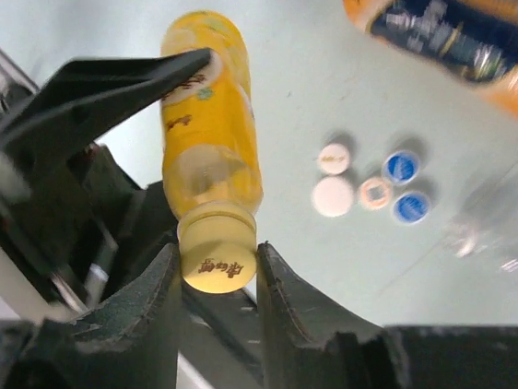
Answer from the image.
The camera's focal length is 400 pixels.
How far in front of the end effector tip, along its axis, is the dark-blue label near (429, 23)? 8.1 inches
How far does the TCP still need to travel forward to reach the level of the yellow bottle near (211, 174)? 1.3 inches
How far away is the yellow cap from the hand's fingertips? 0.6 inches
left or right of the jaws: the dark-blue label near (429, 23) right
